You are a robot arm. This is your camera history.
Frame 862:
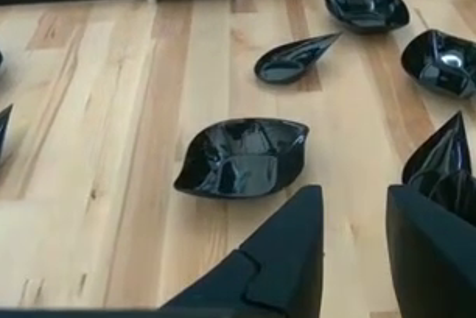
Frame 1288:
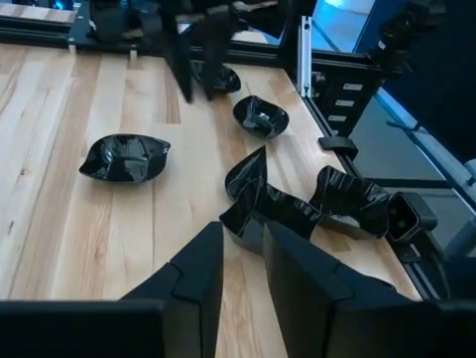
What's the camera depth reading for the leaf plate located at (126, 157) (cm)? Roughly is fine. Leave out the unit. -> 37
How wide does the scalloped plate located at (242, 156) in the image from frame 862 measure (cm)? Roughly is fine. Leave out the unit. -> 9
